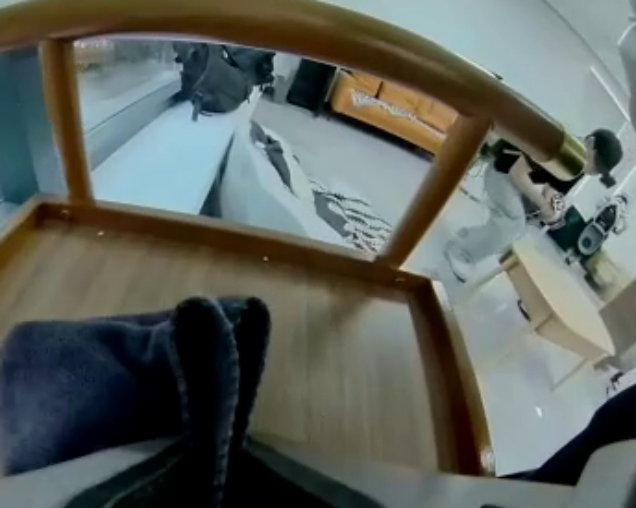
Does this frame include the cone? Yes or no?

no

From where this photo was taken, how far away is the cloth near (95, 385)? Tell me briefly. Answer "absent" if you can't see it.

Roughly 69 millimeters from the viewpoint.

